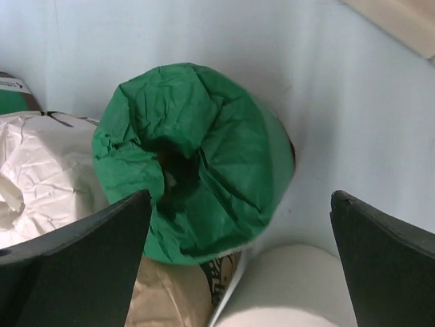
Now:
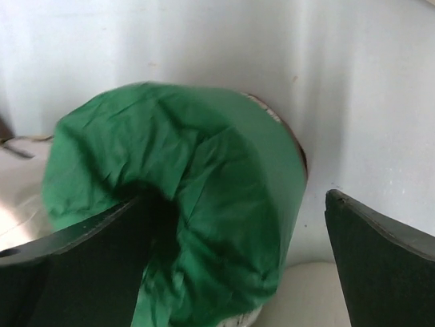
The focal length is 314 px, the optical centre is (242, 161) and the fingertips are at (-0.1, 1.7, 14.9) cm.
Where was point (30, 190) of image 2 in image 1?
[71, 148]
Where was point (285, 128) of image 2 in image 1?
[279, 124]
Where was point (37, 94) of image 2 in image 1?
[73, 86]
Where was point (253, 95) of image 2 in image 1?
[255, 95]
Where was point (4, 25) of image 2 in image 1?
[54, 27]
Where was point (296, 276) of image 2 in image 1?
[281, 253]
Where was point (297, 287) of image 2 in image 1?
[282, 260]
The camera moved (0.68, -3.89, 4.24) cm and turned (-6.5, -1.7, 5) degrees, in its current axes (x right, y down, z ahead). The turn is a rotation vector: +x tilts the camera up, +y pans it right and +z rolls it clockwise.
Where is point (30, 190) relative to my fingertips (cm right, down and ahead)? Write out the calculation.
In image 1: (71, 148)
Lens distortion: small
Corrected for the turn = (71, 148) rotated by (6.5, 1.7, -5) degrees = (79, 127)
Parallax in y = 127 - 190 = -63 px
Pixels from centre = 127 - 161 = -34 px
Depth = (focal length * move down - pixels from centre * move ahead) / parallax = (314 * (-3.89) - (-34) * 4.24) / (-63) = (-1221.46 - (-144.16)) / (-63) = -1077.3 / (-63) = 17.1 cm
Right of the camera ~ -11.7 cm
Down from the camera ~ 1.6 cm
From the fingertips = (right, down, depth) - fingertips = (-11.7, 1.6, 17.1) - (-0.1, 1.7, 14.9) = (-11.6, -0.1, 2.2) cm
Between the fingers? no
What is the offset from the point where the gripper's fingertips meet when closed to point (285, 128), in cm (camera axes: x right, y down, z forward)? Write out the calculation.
In image 1: (279, 124)
Lens distortion: small
Corrected for the turn = (279, 124) rotated by (6.5, 1.7, -5) degrees = (284, 83)
Parallax in y = 83 - 128 = -45 px
Pixels from centre = 83 - 161 = -78 px
Depth = (focal length * move down - pixels from centre * move ahead) / parallax = (314 * (-3.89) - (-78) * 4.24) / (-45) = (-1221.46 - (-330.72)) / (-45) = -890.74 / (-45) = 19.8 cm
Right of the camera = (x - centre x) * depth / focal length = (285 - 242) * 19.8 / 314 = 2.7 cm
Down from the camera = (y - centre y) * depth / focal length = (128 - 161) * 19.8 / 314 = -2.1 cm
From the fingertips = (right, down, depth) - fingertips = (2.7, -2.1, 19.8) - (-0.1, 1.7, 14.9) = (2.8, -3.8, 4.9) cm
Between the fingers? no
